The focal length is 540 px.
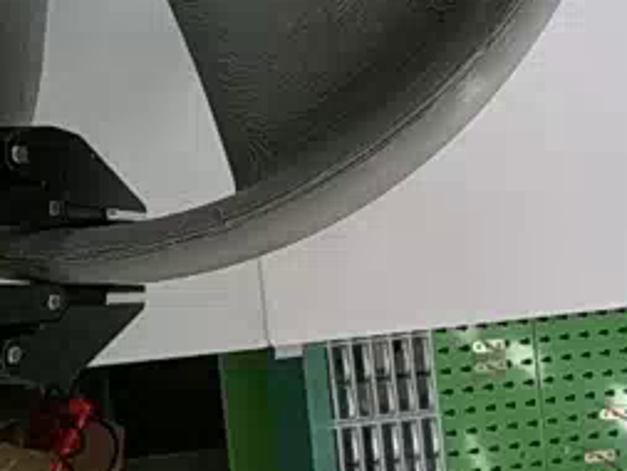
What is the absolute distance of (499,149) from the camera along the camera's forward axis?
0.394 meters

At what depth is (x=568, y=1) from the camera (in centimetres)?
39.8

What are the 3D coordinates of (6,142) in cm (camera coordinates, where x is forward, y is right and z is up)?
(11.8, -6.4, 1.9)

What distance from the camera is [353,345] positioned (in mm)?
1095

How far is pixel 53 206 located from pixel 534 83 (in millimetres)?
368

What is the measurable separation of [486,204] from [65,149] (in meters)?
0.324

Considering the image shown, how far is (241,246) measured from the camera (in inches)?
4.84

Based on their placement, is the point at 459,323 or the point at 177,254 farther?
the point at 459,323

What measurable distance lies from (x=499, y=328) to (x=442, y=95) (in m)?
1.225

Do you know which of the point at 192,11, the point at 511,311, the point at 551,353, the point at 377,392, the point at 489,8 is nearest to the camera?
the point at 489,8

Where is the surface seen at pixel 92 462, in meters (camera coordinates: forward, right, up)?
(0.856, -0.345, -0.357)

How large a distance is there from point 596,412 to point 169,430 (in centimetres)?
105.1

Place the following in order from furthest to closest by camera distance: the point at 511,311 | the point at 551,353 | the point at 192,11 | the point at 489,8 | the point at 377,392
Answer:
the point at 551,353, the point at 377,392, the point at 511,311, the point at 192,11, the point at 489,8

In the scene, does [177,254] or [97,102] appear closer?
[177,254]

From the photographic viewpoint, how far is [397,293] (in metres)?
0.392

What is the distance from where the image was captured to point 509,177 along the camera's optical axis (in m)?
0.393

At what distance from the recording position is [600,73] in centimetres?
39.4

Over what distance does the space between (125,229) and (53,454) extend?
72.1 centimetres

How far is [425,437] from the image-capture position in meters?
1.078

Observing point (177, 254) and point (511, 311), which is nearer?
point (177, 254)

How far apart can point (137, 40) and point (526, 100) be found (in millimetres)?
293

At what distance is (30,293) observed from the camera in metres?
0.114

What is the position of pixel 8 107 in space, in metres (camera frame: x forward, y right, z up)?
(0.172, -0.093, 0.039)
